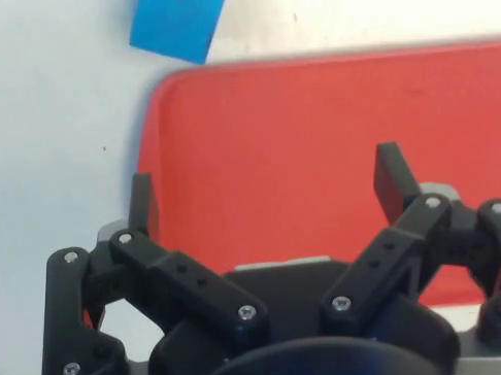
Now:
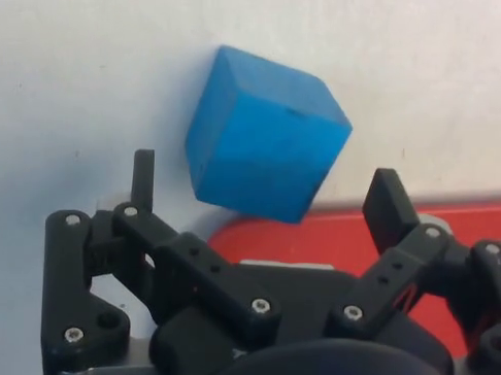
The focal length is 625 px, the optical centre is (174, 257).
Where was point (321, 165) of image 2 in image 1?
[210, 17]
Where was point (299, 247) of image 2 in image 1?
[228, 98]
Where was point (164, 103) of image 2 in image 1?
out of view
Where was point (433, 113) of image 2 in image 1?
out of view
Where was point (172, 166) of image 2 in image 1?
[126, 33]
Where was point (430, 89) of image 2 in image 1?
out of view
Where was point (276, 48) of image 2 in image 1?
out of view
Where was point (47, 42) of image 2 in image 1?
out of view
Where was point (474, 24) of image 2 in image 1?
out of view
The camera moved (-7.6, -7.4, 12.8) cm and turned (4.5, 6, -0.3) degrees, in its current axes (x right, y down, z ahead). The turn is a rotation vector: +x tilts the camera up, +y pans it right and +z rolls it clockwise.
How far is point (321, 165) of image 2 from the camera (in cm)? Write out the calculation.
Match in image 1: (210, 17)
Lens distortion: small
Corrected for the turn = (210, 17) rotated by (-4.5, -6, 0.3) degrees = (145, 72)
Disparity in x = 145 - 321 = -176 px
Pixels from centre = 145 - 174 = -29 px
Depth = (focal length × move right - pixels from centre × move ahead) / disparity = (625 × (-7.6) - (-29) × 12.8) / (-176) = (-4750 - (-371.2)) / (-176) = -4378.8 / (-176) = 24.9 cm
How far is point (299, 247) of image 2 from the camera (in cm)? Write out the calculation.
Match in image 1: (228, 98)
Lens distortion: small
Corrected for the turn = (228, 98) rotated by (-4.5, -6, 0.3) degrees = (163, 150)
Disparity in x = 163 - 299 = -136 px
Pixels from centre = 163 - 174 = -11 px
Depth = (focal length × move right - pixels from centre × move ahead) / disparity = (625 × (-7.6) - (-11) × 12.8) / (-136) = (-4750 - (-140.8)) / (-136) = -4609.2 / (-136) = 33.9 cm
